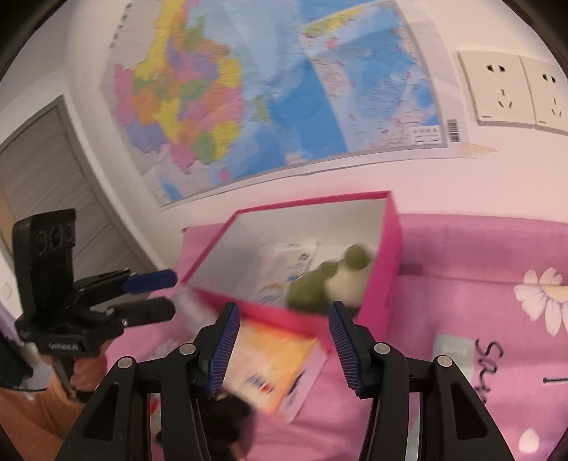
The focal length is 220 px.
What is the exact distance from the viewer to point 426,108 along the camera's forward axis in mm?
183

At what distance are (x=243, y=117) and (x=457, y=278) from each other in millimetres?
390

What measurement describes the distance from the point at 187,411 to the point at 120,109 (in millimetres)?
845

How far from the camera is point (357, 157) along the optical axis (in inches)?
10.84

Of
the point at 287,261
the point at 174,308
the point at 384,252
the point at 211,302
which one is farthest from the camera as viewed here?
the point at 287,261

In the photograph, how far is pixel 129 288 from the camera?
16.9 centimetres

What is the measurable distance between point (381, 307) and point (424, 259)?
12.1cm

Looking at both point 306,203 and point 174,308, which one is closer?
point 174,308

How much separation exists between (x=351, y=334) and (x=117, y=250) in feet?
5.159

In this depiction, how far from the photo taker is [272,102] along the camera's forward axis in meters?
0.284

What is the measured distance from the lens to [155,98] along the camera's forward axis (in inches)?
15.68

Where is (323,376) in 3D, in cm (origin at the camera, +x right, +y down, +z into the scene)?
(4.3, 15.5, 19.7)

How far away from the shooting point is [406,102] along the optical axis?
19.3 cm

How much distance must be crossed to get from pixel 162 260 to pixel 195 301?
1394 mm

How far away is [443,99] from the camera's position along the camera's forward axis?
163 millimetres

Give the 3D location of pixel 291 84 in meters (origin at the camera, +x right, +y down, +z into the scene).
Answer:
(0.009, -0.198, 0.252)

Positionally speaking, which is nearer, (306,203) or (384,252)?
(384,252)

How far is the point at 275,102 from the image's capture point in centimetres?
28.1

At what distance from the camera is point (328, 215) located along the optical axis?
1.031ft

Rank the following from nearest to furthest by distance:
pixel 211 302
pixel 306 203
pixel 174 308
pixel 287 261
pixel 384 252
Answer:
pixel 174 308 → pixel 384 252 → pixel 211 302 → pixel 306 203 → pixel 287 261

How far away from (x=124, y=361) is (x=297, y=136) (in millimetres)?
320

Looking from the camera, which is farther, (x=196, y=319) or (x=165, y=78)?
(x=165, y=78)

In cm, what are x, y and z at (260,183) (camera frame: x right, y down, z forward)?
(-4.3, -8.8, 40.8)
